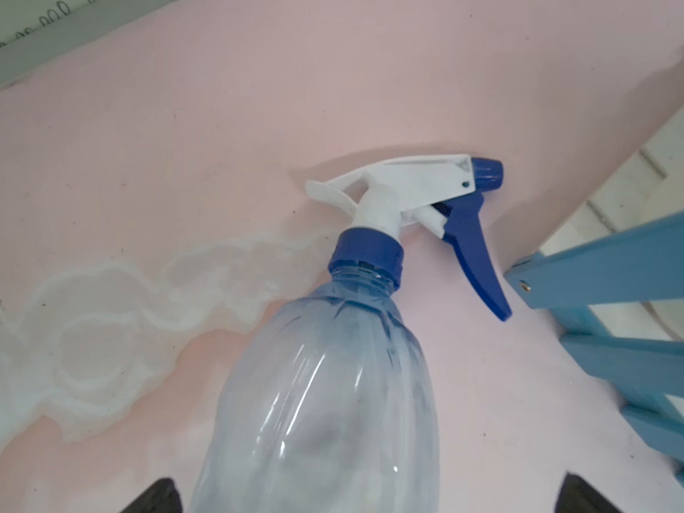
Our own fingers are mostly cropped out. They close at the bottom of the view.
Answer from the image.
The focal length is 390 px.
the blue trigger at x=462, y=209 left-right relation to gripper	right
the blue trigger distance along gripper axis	4 inches
